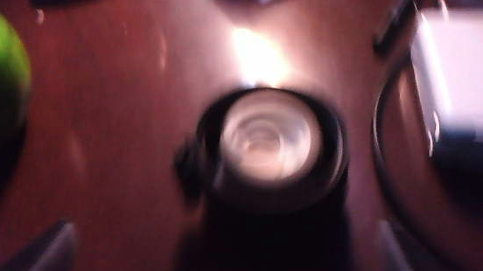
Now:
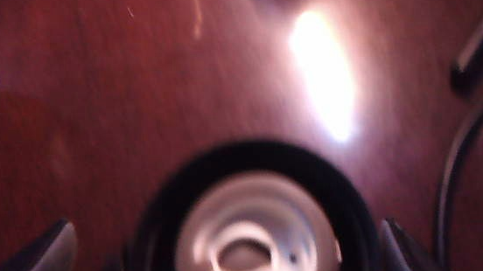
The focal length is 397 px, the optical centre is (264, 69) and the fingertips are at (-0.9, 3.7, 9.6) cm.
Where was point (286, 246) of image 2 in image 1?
[287, 134]
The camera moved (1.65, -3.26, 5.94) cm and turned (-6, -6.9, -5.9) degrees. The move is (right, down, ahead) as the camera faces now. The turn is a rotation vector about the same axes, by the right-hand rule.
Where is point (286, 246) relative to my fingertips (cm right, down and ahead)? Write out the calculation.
Match in image 1: (287, 134)
Lens distortion: small
With the camera's turn undone = (287, 134) rotated by (6, 6.9, 5.9) degrees = (330, 97)
Disparity in y = 97 - 246 = -149 px
Pixels from centre = 97 - 69 = 28 px
Depth = (focal length * move down - pixels from centre * move ahead) / disparity = (397 * (-3.26) - 28 * 5.94) / (-149) = (-1294.22 - 166.32) / (-149) = -1460.54 / (-149) = 9.8 cm
Right of the camera = (x - centre x) * depth / focal length = (286 - 264) * 9.8 / 397 = 0.5 cm
Down from the camera = (y - centre y) * depth / focal length = (246 - 69) * 9.8 / 397 = 4.4 cm
Offset = (right, down, depth) - fingertips = (0.5, 4.4, 9.8) - (-0.9, 3.7, 9.6) = (1.4, 0.7, 0.2) cm
Between the fingers? yes
